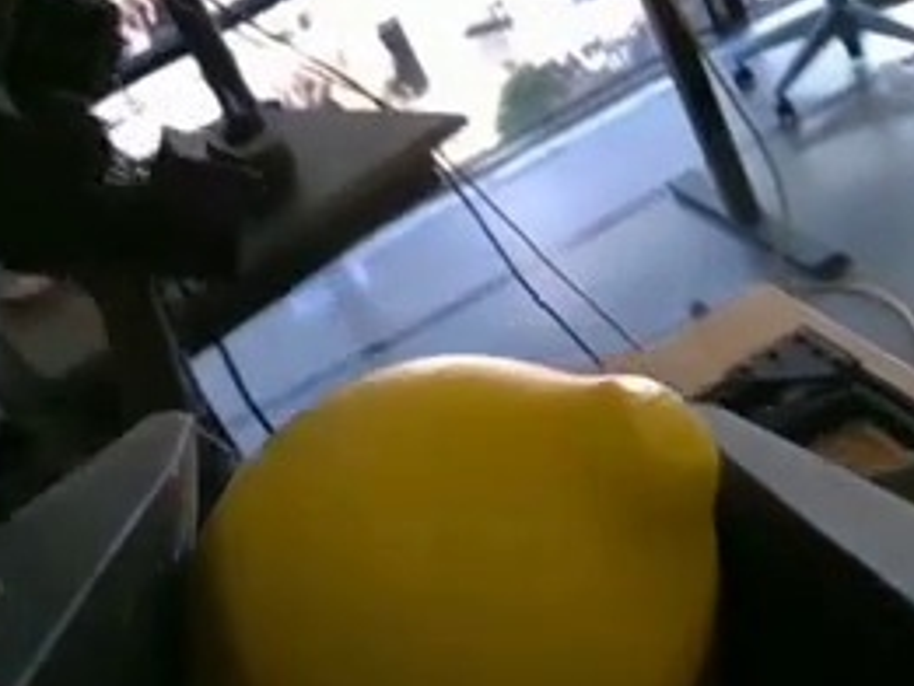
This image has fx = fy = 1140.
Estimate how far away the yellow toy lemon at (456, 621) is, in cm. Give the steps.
True size: about 3.9 cm
Opposite edges: (194, 621), (712, 621)
Size in pixels = 712 - 194 = 518 px
Distance from the camera = focal length * true size / size in pixels = 1140 * 3.9 / 518 = 8.6 cm
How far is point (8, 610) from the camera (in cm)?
6.6
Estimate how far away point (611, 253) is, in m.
2.96
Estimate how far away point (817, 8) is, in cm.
347.3
